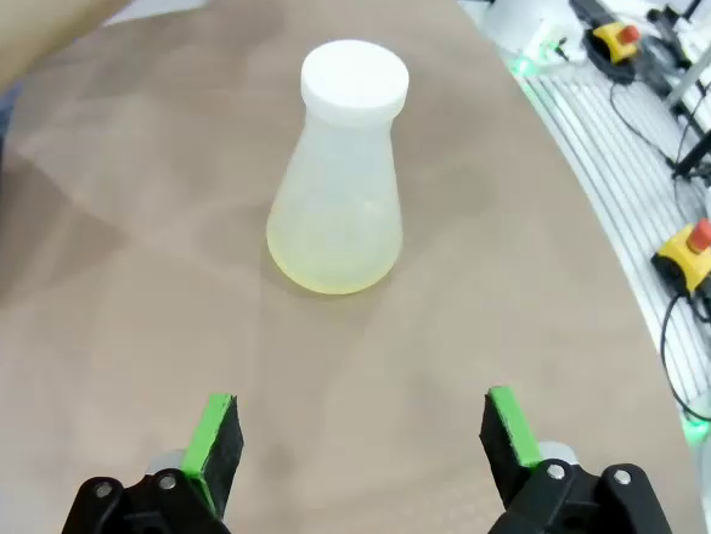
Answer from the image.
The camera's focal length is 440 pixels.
Prompt: Depth to the point at (x=3, y=369), please. No need to be exact.
Response: 269 millimeters.

Prompt: What's the z-distance of the point at (x=466, y=245) from the camera? No need to be exact.
Response: Depth: 361 millimeters.

Prompt: What's the z-distance of the point at (x=108, y=472) from the camera? No need to be exact.
Response: Roughly 251 millimeters.

Prompt: depth of the point at (x=135, y=308)
No need to be exact.
Response: Somewhere near 307 millimeters.

